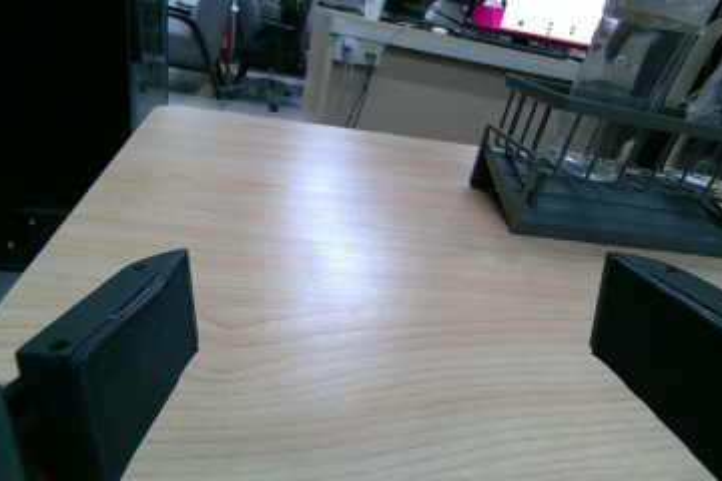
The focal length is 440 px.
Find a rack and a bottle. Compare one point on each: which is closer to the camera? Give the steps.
Rack: at (646, 209), depth ≈ 37.1 cm
Bottle: at (646, 33), depth ≈ 28.5 cm
Comparison: 28.5 < 37.1
Closer to the camera: bottle
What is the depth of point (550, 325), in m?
0.235
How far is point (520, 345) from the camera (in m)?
0.215
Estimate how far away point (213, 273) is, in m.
0.220
